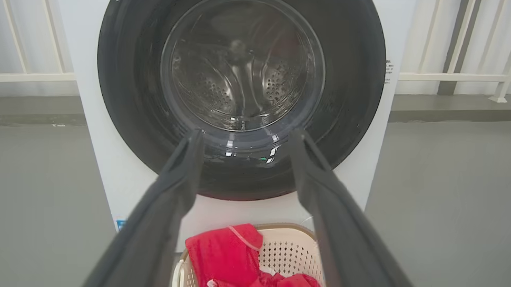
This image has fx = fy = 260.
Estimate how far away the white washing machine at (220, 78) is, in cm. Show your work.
Real span: about 56.7 cm
Opposite edges: (77, 78), (396, 78)
Span in the image = 396 - 77 = 319 px
Depth = focal length * real span / span in the image = 260 * 56.7 / 319 = 46.2 cm
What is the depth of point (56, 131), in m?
1.067
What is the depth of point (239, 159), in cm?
50.0
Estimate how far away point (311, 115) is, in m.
0.500
